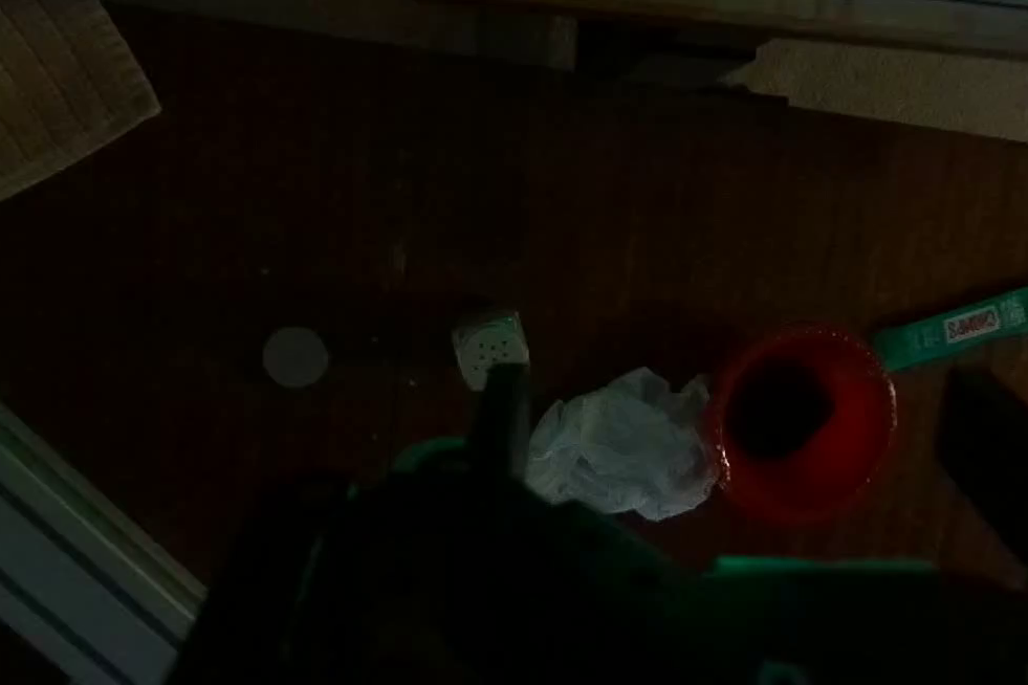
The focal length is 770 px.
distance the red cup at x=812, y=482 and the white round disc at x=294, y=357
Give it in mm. distance from the red cup at x=812, y=482 to the white round disc at x=294, y=357 is roughly 389mm
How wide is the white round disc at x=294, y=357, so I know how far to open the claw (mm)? Edge to edge, the white round disc at x=294, y=357 spans 41mm.
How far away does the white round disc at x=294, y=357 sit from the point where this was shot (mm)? The white round disc at x=294, y=357 lies at roughly 528mm from the camera.
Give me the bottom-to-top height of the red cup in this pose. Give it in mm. In this pose, the height of the red cup is 44mm.
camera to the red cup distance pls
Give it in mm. From where the picture was taken, the red cup is about 585mm away.
